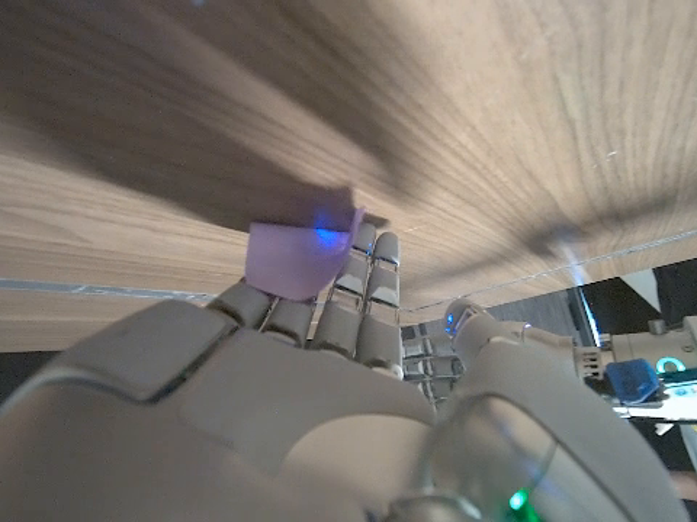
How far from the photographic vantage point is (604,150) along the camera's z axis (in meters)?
0.122

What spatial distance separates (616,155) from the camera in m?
0.127

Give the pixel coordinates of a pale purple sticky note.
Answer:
(302, 253)

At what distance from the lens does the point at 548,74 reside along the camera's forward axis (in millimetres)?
88

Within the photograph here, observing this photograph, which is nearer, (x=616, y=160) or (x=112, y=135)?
(x=112, y=135)

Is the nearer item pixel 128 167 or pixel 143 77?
pixel 143 77

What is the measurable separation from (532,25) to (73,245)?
0.578ft

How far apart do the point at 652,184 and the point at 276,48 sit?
0.177 metres

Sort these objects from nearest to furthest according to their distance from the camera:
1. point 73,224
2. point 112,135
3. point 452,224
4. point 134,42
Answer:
point 134,42 → point 112,135 → point 73,224 → point 452,224

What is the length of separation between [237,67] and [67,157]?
60 millimetres

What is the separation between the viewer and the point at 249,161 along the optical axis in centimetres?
10.5

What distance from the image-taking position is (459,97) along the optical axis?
0.301 feet

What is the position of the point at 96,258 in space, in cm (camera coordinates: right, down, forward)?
(-11.7, -0.1, 15.2)

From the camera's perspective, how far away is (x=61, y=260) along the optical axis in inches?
5.87

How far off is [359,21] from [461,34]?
0.024 meters

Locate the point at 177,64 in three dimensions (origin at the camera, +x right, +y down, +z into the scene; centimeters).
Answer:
(-3.8, -4.0, 7.4)

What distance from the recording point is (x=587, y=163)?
0.422 feet

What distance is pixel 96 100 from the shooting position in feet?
0.262
